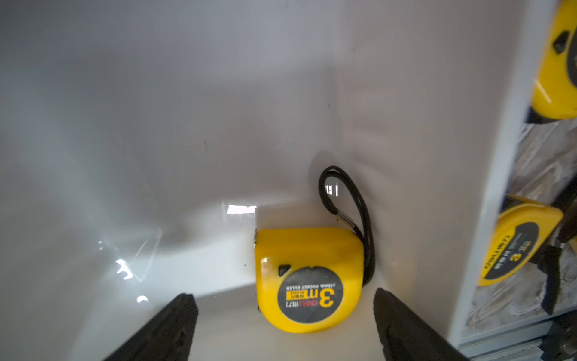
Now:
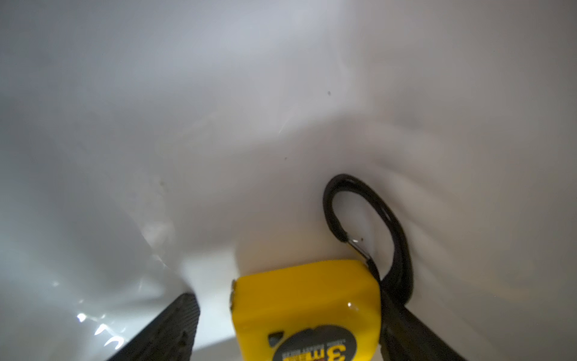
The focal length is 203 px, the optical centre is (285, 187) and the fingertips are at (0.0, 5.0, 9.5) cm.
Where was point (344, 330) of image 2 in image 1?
[335, 275]
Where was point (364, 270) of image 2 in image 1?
[351, 234]
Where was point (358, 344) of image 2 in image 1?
[345, 291]
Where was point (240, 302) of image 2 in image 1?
[261, 240]
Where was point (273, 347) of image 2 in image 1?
[281, 277]
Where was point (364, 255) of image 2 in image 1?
[350, 224]
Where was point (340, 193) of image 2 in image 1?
[330, 178]
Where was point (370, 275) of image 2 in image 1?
[355, 236]
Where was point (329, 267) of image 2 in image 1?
[324, 230]
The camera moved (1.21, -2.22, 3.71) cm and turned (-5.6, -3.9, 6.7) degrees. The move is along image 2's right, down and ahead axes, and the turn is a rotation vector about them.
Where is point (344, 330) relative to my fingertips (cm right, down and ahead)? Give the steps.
Same point in image 1: (335, 275)
Lens distortion: small
Corrected for the turn = (335, 275) rotated by (5.6, 3.9, -6.7) degrees = (357, 247)
Disparity in y = 247 - 330 = -83 px
Pixels from centre = 247 - 187 = 60 px
Depth = (focal length * move down - pixels from centre * move ahead) / disparity = (203 * (-2.22) - 60 * 3.71) / (-83) = (-450.66 - 222.6) / (-83) = -673.26 / (-83) = 8.1 cm
Right of the camera ≈ 2.4 cm
Down from the camera ≈ 5.4 cm
From the fingertips = (right, down, depth) - fingertips = (2.4, 5.4, 8.1) - (0.0, 5.0, 9.5) = (2.4, 0.4, -1.4) cm
Between the fingers? maybe
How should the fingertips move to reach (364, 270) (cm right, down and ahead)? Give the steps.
Same point in image 1: (351, 234)
Lens distortion: small
Corrected for the turn = (351, 234) rotated by (5.6, 3.9, -6.7) degrees = (369, 206)
Disparity in y = 206 - 270 = -64 px
Pixels from centre = 206 - 187 = 19 px
Depth = (focal length * move down - pixels from centre * move ahead) / disparity = (203 * (-2.22) - 19 * 3.71) / (-64) = (-450.66 - 70.49) / (-64) = -521.15 / (-64) = 8.1 cm
Right of the camera ≈ 3.2 cm
Down from the camera ≈ 3.1 cm
From the fingertips = (right, down, depth) - fingertips = (3.2, 3.1, 8.1) - (0.0, 5.0, 9.5) = (3.2, -1.9, -1.4) cm
Between the fingers? no
